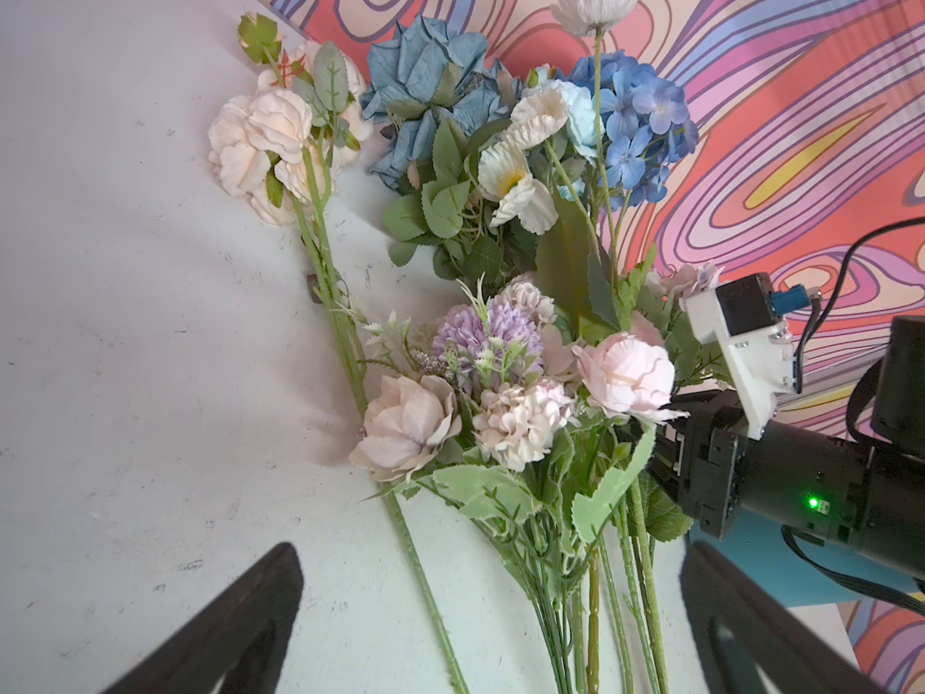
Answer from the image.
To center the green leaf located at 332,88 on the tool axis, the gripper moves 102 millimetres left and 112 millimetres up.
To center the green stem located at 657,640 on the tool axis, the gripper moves 127 millimetres right and 232 millimetres down.
